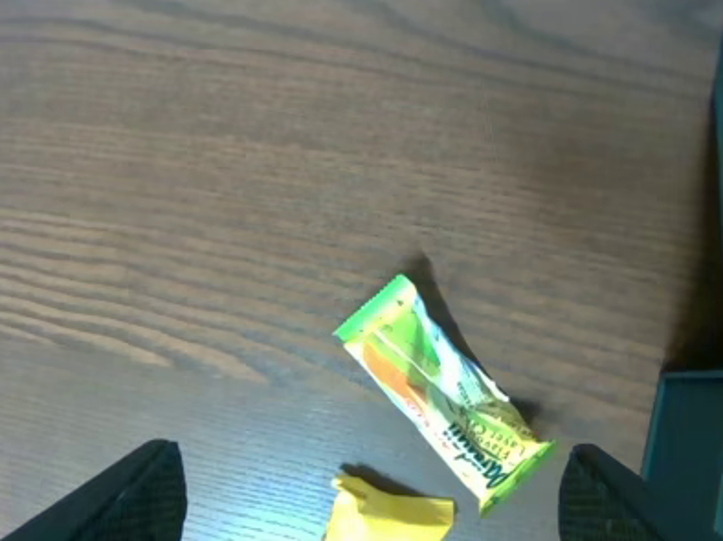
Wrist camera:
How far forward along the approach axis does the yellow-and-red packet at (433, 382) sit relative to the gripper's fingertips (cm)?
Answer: Approx. 17.7 centimetres.
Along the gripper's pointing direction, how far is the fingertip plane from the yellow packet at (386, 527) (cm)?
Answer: Approx. 13.5 centimetres.
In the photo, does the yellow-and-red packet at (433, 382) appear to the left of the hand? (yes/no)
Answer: No
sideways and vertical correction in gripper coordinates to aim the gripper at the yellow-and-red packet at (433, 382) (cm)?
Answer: 3.4 centimetres right, then 11.7 centimetres down.
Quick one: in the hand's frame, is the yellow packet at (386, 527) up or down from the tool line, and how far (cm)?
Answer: 17.4 centimetres down.
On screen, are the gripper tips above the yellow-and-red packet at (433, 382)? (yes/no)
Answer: No.
